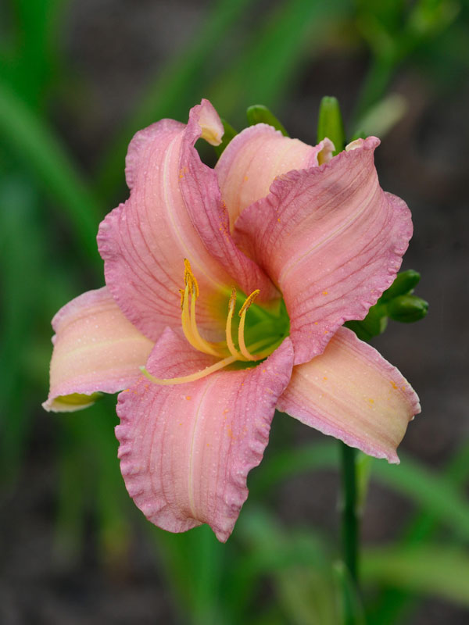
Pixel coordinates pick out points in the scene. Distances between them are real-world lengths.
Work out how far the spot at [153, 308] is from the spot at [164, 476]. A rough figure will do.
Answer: About 5 centimetres.
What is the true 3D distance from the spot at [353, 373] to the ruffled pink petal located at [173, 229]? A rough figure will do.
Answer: About 7 centimetres.
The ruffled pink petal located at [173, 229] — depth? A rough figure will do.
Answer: About 30 centimetres.
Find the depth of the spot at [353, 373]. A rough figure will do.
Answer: About 27 centimetres.
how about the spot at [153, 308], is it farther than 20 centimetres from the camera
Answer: Yes.
